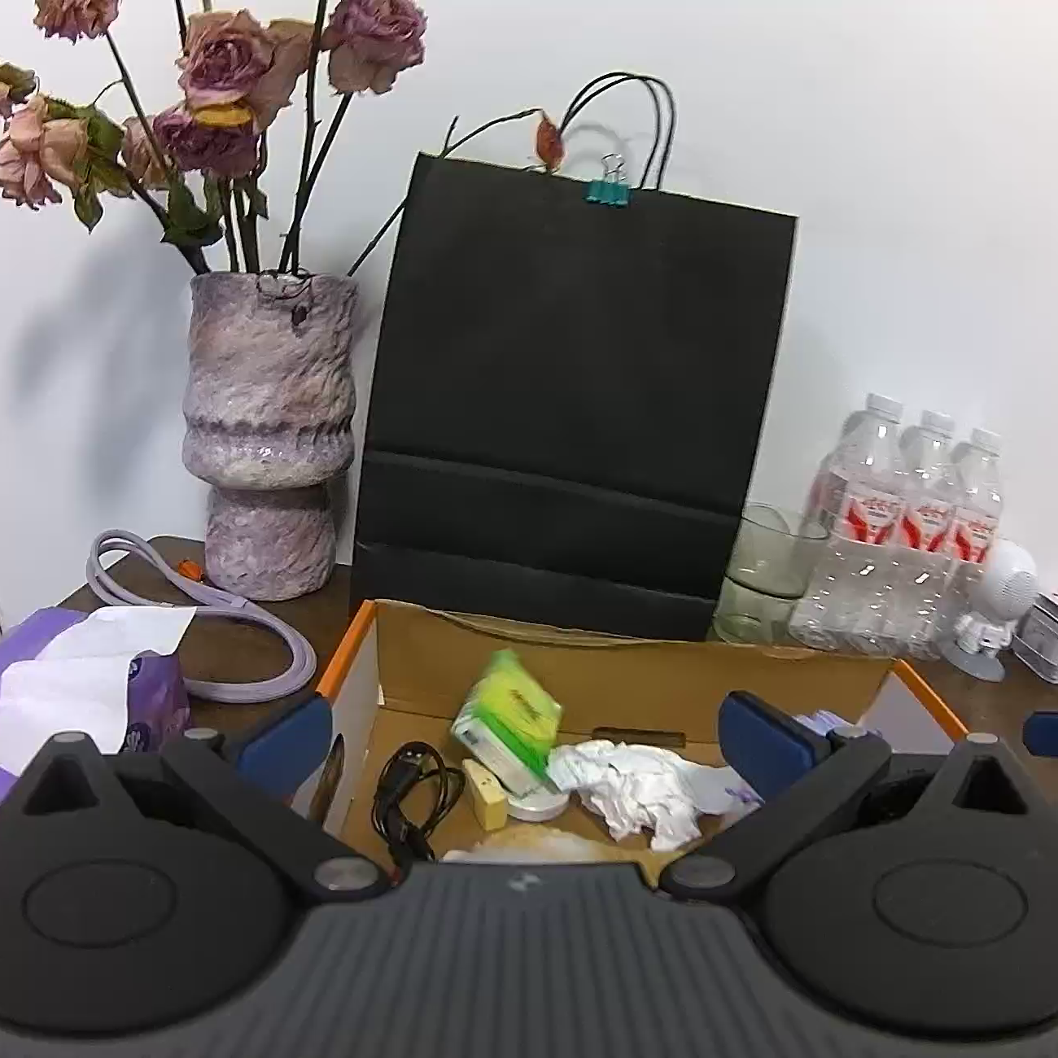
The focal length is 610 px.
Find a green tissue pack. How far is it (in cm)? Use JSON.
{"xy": [509, 721], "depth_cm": 28.5}
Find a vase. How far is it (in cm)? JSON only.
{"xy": [269, 387], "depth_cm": 36.7}
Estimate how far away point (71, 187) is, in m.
0.246
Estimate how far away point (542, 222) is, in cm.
34.8
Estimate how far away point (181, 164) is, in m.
0.251
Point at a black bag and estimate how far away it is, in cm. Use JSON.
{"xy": [577, 361], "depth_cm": 37.2}
